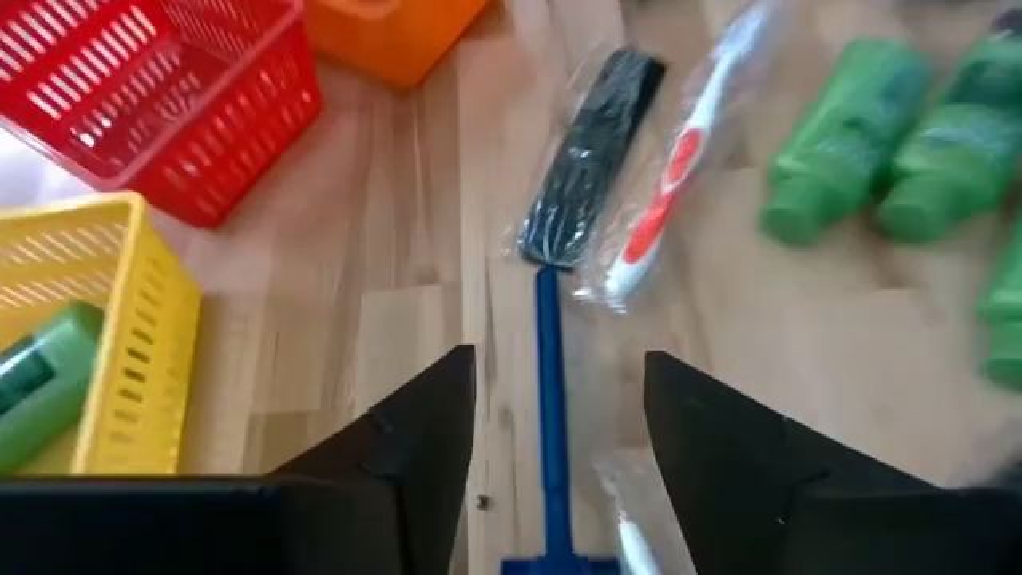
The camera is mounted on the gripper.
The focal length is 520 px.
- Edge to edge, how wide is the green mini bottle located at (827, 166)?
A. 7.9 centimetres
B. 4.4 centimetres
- B
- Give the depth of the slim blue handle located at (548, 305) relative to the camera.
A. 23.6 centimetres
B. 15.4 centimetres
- A
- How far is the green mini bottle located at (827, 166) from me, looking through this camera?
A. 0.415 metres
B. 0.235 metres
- B
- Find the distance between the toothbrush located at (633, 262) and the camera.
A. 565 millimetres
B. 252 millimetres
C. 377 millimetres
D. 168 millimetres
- B
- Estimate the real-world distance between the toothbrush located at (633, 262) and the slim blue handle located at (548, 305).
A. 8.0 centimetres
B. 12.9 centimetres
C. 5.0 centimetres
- C
